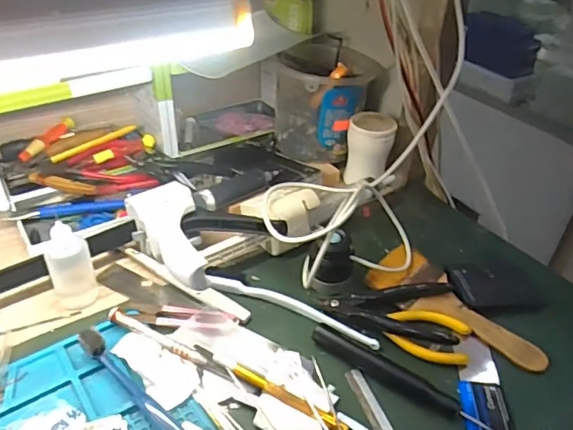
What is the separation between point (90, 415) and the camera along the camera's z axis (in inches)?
14.18

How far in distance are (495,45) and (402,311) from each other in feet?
3.104

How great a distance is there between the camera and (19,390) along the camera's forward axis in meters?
0.372

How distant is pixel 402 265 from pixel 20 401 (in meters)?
0.339

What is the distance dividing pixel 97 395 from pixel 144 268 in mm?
145

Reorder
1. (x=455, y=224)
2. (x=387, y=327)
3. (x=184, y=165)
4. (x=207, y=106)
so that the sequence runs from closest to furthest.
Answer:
(x=387, y=327)
(x=455, y=224)
(x=184, y=165)
(x=207, y=106)

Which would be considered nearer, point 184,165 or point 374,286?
point 374,286

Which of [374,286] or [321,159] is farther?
[321,159]

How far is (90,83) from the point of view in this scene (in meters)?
0.530

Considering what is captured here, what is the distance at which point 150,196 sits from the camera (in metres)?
0.490

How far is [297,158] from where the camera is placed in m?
0.636

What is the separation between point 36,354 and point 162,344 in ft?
0.323

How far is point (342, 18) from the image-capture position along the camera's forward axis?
672 millimetres

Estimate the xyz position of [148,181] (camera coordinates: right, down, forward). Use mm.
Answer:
(-165, -40, 604)

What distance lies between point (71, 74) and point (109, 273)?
0.207 meters

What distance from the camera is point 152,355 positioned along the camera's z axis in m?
0.397

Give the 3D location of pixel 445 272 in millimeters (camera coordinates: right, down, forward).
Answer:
(152, 55, 484)

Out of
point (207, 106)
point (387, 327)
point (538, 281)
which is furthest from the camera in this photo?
point (207, 106)

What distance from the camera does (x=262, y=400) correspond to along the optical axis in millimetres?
373

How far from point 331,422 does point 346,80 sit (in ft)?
1.193

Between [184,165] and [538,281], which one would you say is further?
[184,165]

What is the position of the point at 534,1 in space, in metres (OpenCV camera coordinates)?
(0.813, -0.702, 1.659)

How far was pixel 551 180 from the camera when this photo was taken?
1.085 m
